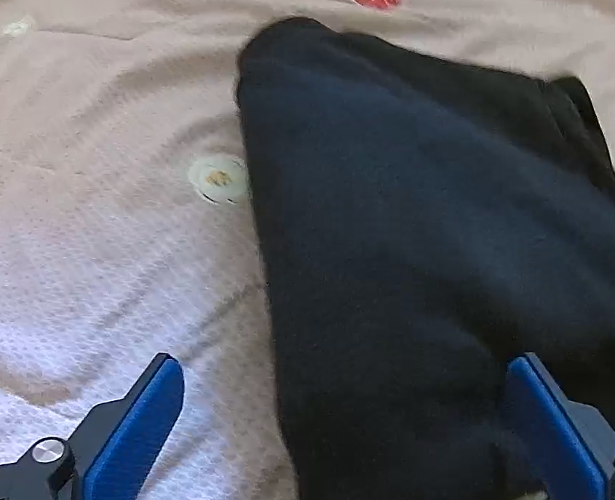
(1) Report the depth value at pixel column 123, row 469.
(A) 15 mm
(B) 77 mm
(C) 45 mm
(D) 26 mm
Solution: B
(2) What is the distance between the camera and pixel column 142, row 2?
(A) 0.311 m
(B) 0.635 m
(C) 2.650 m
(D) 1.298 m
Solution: A
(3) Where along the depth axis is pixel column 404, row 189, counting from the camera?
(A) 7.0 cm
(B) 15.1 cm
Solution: B
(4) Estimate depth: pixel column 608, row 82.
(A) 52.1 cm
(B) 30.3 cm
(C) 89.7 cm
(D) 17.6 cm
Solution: B
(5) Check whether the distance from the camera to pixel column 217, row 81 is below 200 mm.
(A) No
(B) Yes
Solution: A
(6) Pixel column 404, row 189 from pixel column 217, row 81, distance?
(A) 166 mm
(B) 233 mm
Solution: A
